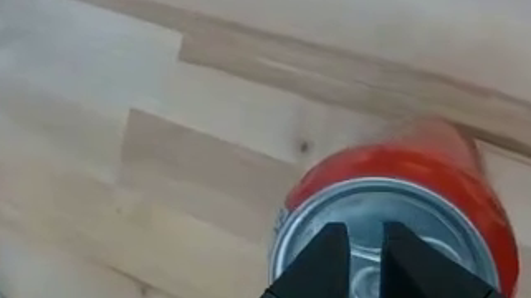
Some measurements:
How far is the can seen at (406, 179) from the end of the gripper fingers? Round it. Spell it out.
two centimetres
